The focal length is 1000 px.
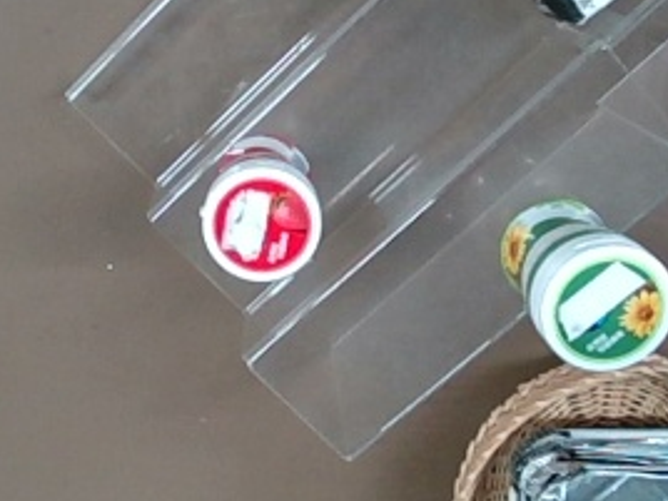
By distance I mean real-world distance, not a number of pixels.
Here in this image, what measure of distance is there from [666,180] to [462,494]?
0.759 ft

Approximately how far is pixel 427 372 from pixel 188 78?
0.216 m

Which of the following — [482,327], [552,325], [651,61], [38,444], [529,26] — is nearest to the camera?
[552,325]

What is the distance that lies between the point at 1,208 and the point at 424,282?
258mm

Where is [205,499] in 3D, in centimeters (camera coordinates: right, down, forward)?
(-8.5, 16.5, 65.3)

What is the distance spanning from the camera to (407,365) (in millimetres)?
531

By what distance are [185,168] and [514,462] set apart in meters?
0.269

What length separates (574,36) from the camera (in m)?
0.552

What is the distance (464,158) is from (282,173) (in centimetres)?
18.9

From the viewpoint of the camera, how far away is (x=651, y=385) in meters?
0.625

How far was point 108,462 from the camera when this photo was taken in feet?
2.103

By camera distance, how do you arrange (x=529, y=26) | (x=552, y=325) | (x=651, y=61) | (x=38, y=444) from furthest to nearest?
(x=38, y=444) → (x=529, y=26) → (x=651, y=61) → (x=552, y=325)

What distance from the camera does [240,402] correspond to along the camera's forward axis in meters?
0.634

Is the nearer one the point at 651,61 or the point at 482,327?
the point at 651,61

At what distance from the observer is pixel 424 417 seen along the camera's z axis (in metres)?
0.648

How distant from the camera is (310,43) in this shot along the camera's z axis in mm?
567

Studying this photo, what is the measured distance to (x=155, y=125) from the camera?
0.576 m

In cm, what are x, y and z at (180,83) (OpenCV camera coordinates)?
(-8.9, -9.7, 57.0)

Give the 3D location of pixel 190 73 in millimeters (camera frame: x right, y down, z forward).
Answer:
(-83, -103, 569)

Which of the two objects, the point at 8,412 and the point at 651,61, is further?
the point at 8,412

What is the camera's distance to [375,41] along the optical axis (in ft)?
1.878

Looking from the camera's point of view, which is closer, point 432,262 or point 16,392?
point 432,262
